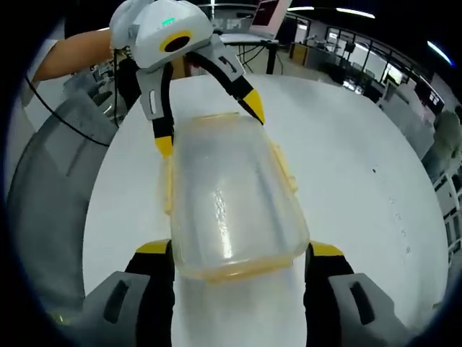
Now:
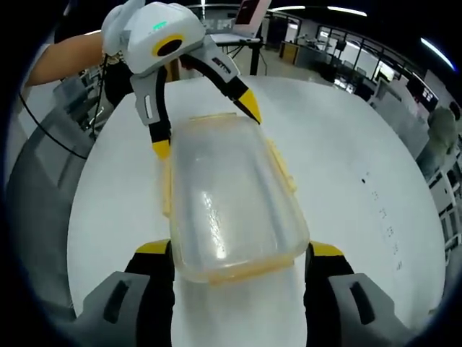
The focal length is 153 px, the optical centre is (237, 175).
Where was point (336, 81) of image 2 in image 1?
[345, 83]
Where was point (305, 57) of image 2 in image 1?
[315, 58]
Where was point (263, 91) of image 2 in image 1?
[282, 89]
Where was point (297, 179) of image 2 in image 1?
[319, 164]
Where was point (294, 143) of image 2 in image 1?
[314, 135]
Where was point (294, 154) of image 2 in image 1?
[315, 144]
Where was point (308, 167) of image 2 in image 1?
[327, 155]
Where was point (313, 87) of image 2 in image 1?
[326, 87]
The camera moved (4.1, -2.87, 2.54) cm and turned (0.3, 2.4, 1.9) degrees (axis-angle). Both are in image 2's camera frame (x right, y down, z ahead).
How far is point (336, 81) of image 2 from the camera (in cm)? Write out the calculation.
Match in image 1: (345, 83)
Lens distortion: too large to triangulate
Depth: about 302.5 cm
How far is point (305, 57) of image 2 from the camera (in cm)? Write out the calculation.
Match in image 1: (315, 58)
Lens distortion: too large to triangulate
Depth: about 323.1 cm
